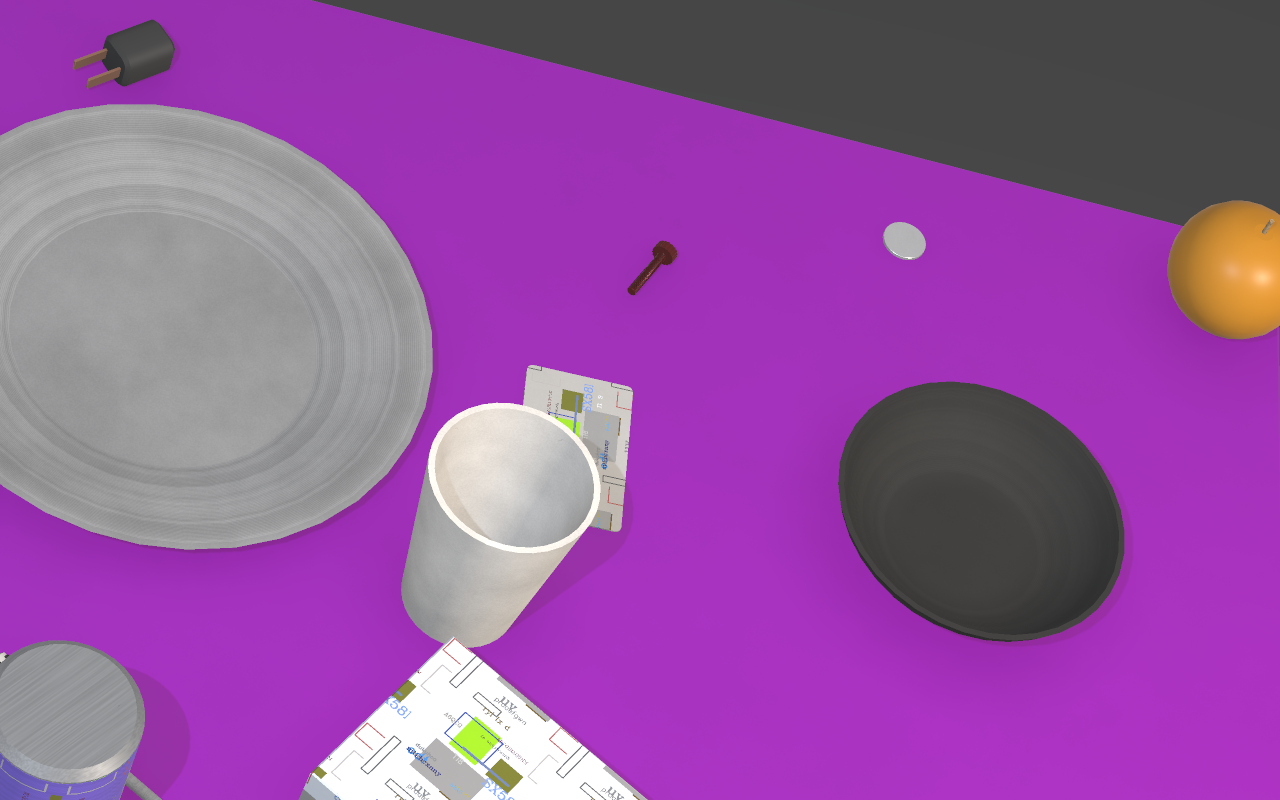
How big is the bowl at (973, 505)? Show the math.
Physical size ≈ 14.6 cm
Endpoints: (874, 406), (1085, 617)
Apparent size = sqrt((1085 - 874)^2 + (617 - 406)^2) = 298 px
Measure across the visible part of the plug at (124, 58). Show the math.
Physical size ≈ 2.5 cm
Endpoints: (115, 33), (133, 82)
Apparent size = sqrt((133 - 115)^2 + (82 - 33)^2) = 52 px
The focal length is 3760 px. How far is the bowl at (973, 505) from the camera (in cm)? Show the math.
Depth = focal length * physical size / apparent size = 3760 * 14.6 / 298 = 184.2 cm
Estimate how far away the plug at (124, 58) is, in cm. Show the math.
Depth = focal length * physical size / apparent size = 3760 * 2.5 / 52 = 180.8 cm
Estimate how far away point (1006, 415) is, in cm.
187.3
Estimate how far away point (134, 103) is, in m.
1.86
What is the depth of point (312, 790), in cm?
161.9
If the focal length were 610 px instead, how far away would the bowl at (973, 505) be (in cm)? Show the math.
Depth = focal length * physical size / apparent size = 610 * 14.6 / 298 = 29.9 cm
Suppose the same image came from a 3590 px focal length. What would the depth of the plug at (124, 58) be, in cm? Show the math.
Depth = focal length * physical size / apparent size = 3590 * 2.5 / 52 = 172.6 cm
